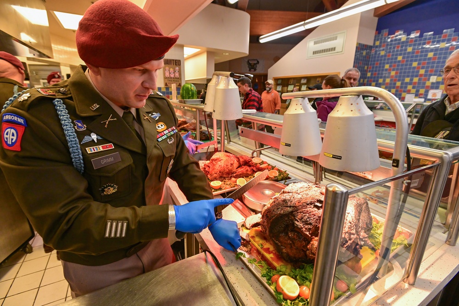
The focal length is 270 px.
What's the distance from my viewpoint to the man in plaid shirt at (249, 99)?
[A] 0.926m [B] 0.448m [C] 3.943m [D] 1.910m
C
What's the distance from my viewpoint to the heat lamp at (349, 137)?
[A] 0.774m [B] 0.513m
A
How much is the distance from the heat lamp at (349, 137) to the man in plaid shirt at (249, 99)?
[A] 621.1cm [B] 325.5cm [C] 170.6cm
B
